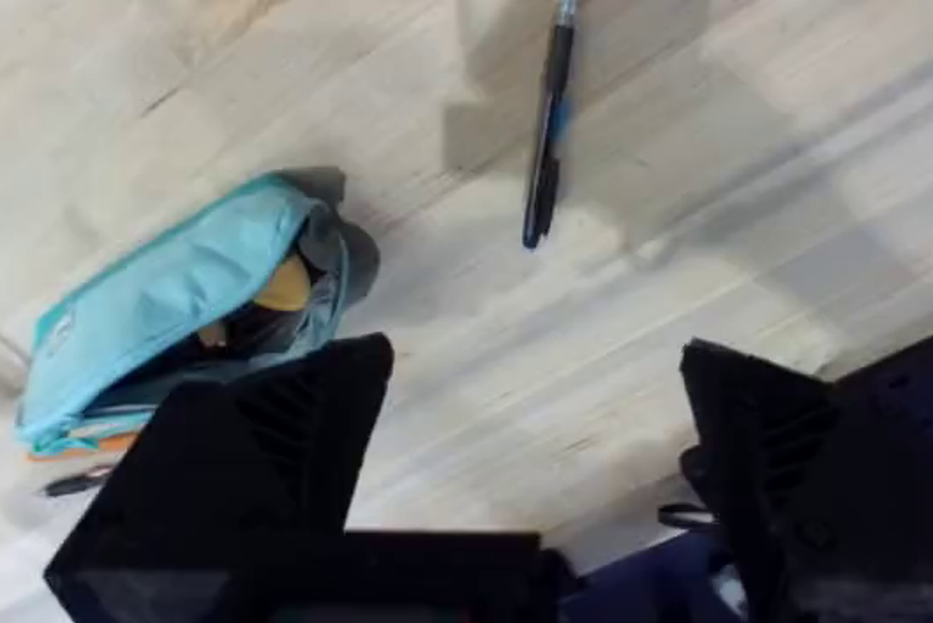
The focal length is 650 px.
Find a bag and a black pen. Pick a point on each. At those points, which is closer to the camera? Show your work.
Bag: at (187, 300), depth ~ 33.2 cm
Black pen: at (549, 124), depth ~ 36.7 cm
Compare the depths: 33.2 < 36.7
Closer: bag
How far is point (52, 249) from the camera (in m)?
0.414
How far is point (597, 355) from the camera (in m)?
0.437
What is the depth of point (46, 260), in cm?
41.7
